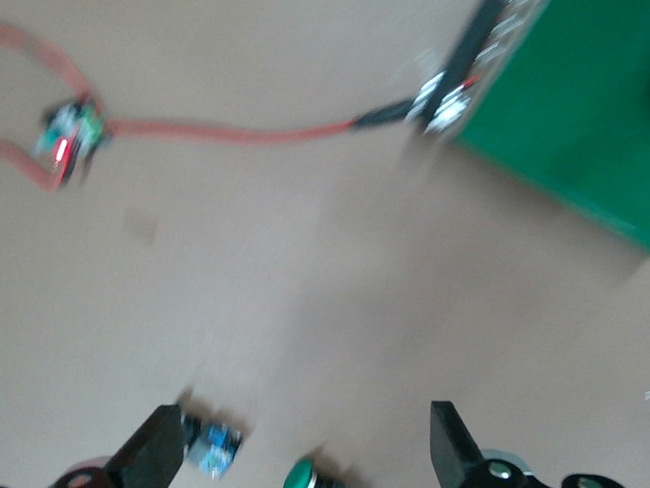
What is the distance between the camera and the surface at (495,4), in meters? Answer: The range from the camera to the surface at (495,4) is 0.210 meters.
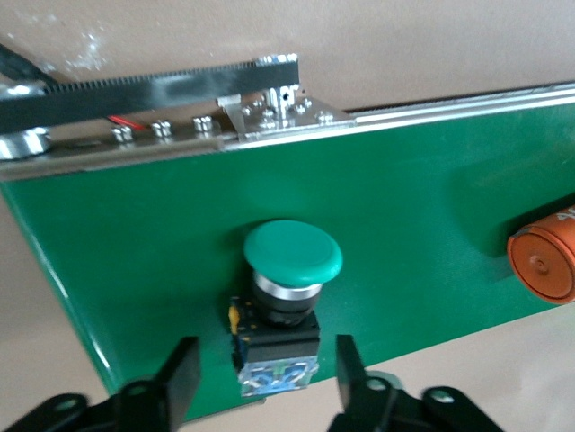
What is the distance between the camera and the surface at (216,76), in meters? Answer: The range from the camera to the surface at (216,76) is 0.137 meters.
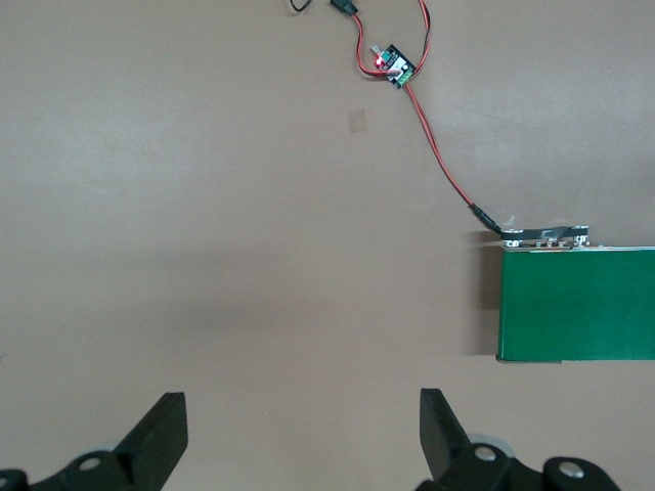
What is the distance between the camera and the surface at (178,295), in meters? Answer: The range from the camera to the surface at (178,295) is 0.611 meters.
